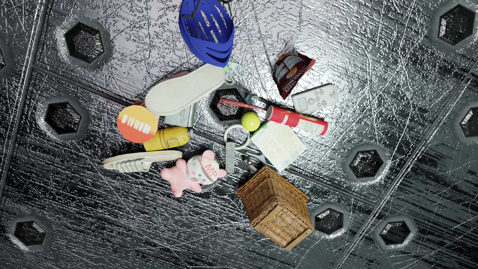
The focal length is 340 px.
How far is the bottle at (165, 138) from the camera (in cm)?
117.6
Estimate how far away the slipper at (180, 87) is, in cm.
108.3
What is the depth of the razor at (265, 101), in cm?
116.6
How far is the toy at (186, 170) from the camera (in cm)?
121.9
